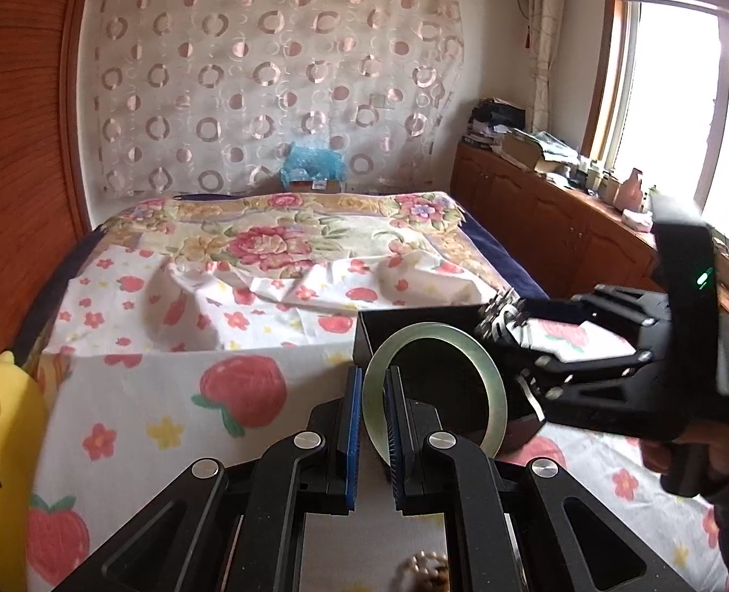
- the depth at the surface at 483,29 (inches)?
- 61.1in
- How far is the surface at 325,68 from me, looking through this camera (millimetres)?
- 1567mm
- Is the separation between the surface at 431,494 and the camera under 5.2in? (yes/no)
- yes
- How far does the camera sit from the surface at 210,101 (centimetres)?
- 148.0cm
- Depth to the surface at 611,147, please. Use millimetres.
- 1432mm
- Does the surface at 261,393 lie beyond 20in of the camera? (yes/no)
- no
